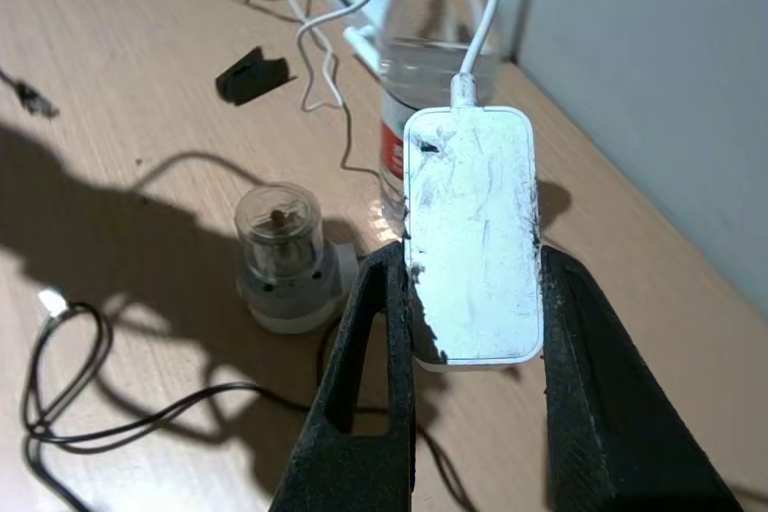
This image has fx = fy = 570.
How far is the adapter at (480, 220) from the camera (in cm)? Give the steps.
Actual size ≈ 2.6 cm
Edges: (405, 224), (538, 218)
Apparent size = √((538 − 405)² + (224 − 218)²) = 133 px
Distance from the camera = focal length × actual size / apparent size = 570 × 2.6 / 133 = 11.1 cm
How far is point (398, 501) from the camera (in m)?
0.07
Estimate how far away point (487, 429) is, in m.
0.34
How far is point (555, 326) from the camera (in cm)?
9.8
